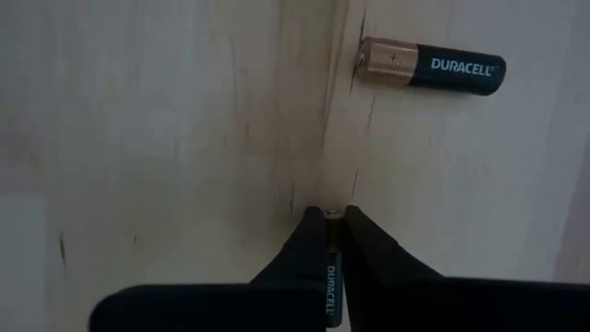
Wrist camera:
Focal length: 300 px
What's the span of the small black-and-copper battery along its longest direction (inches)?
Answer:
1.9 in
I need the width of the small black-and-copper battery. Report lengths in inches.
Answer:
0.5 in
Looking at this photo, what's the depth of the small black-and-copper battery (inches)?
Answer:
3.7 in
